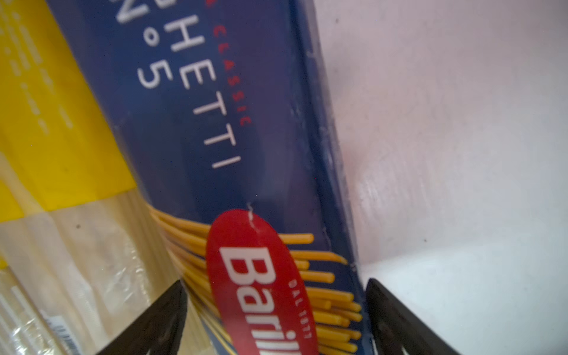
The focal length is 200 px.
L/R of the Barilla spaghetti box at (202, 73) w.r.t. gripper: left
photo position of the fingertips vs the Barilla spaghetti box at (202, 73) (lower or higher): lower
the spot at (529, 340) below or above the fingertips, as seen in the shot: below
